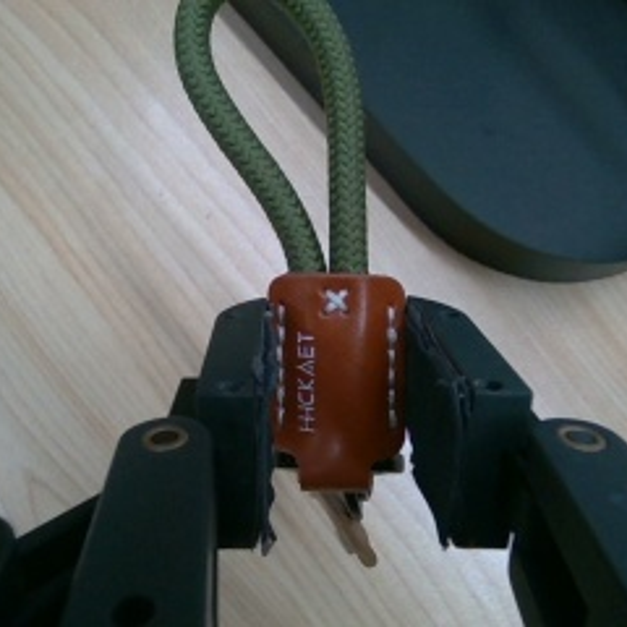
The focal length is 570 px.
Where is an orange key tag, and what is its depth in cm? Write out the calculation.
Pixel: (338, 416)
Opposite edges: (337, 275), (337, 489)
Size in the image = 489 - 275 = 214 px
Actual size ≈ 3.7 cm
Depth = focal length * actual size / size in the image = 570 * 3.7 / 214 = 9.9 cm
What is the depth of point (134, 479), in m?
0.06
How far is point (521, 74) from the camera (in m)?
0.25
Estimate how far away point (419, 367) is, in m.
0.09
